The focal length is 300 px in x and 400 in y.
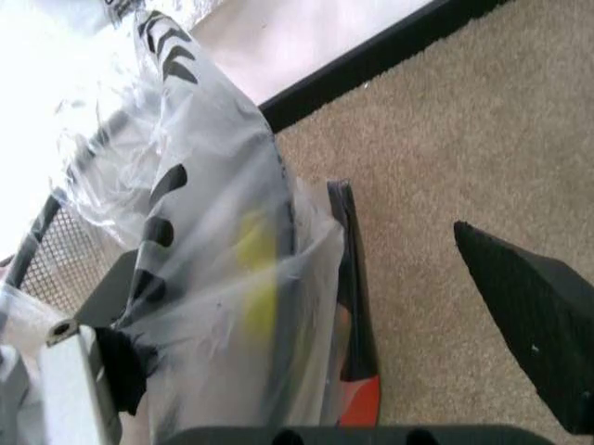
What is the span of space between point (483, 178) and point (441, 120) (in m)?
0.081

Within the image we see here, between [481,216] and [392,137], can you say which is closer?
[481,216]

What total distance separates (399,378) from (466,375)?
6.3 cm

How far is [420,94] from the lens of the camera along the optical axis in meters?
0.412

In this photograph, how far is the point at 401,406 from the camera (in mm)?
307

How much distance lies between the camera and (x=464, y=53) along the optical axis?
0.401 meters

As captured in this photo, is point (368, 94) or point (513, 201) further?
point (368, 94)

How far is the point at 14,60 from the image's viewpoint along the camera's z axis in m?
0.384

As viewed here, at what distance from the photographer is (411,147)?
0.394m

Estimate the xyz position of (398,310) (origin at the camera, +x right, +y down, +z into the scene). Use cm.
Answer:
(11.7, 7.1, 33.9)

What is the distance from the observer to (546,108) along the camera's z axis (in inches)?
13.21

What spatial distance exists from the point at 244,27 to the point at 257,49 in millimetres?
30

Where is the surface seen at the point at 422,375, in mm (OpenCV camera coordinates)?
(132, 115, 308)

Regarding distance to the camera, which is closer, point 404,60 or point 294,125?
point 404,60

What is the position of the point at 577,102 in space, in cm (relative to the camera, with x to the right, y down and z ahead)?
(30.8, -10.1, 32.4)

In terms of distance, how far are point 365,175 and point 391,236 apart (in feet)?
0.257

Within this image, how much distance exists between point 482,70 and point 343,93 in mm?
186

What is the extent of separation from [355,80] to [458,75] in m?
0.141

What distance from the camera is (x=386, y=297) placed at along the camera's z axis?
1.145ft

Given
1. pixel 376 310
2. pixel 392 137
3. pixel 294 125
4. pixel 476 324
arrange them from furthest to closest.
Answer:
pixel 294 125 → pixel 392 137 → pixel 376 310 → pixel 476 324

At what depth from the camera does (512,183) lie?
0.327 metres

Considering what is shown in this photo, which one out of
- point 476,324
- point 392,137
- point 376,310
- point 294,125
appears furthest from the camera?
point 294,125

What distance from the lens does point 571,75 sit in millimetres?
335
